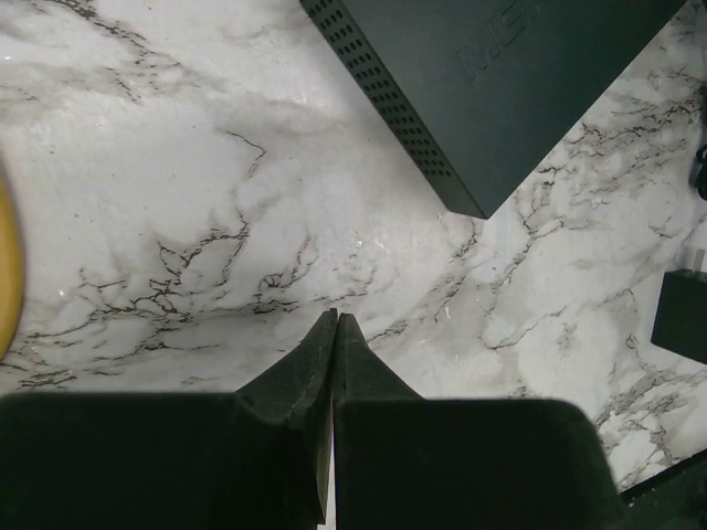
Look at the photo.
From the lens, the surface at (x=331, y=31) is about 14.2 cm away.
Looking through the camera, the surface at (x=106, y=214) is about 13.6 cm away.
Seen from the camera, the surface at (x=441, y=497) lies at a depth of 2.9 cm.
